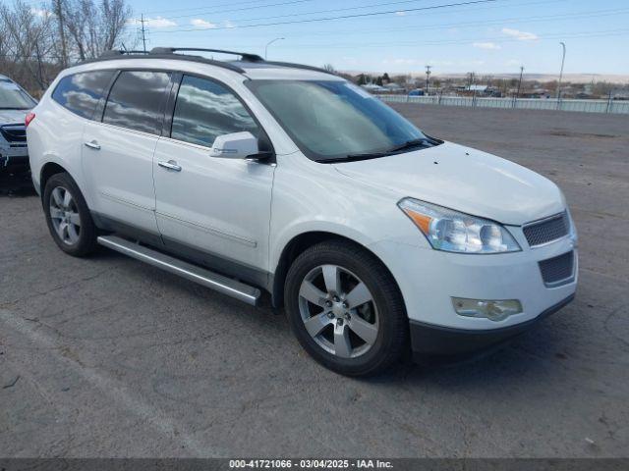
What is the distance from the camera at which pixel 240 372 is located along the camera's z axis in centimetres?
345

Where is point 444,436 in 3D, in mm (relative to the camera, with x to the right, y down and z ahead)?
(683, 1054, 2881)

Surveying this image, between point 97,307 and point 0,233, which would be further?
point 0,233

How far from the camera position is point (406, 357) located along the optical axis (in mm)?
3508

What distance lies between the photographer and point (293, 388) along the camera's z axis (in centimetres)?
329

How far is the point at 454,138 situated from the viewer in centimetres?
1834

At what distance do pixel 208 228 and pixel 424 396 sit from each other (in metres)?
1.88

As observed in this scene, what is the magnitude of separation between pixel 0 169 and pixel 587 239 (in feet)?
26.7

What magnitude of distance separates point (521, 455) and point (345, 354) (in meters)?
1.12

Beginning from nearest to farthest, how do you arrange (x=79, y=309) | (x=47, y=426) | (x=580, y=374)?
(x=47, y=426) → (x=580, y=374) → (x=79, y=309)

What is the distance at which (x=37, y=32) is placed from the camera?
38250 mm

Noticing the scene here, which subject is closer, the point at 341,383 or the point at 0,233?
the point at 341,383

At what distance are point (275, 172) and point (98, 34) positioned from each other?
176 ft

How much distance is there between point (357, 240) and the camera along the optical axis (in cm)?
315

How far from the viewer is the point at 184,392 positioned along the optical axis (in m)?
3.21

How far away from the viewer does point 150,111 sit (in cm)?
445

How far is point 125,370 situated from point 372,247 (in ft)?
5.66

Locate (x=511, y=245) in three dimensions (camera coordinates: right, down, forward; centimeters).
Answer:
(108, 6, 301)

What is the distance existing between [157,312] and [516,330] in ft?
8.67

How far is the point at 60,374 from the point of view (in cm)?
336

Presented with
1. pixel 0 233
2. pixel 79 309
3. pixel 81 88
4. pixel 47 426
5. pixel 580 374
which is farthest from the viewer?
pixel 0 233

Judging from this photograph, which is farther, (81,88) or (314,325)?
(81,88)

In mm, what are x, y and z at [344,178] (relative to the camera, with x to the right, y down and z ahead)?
(182, -348, 3328)
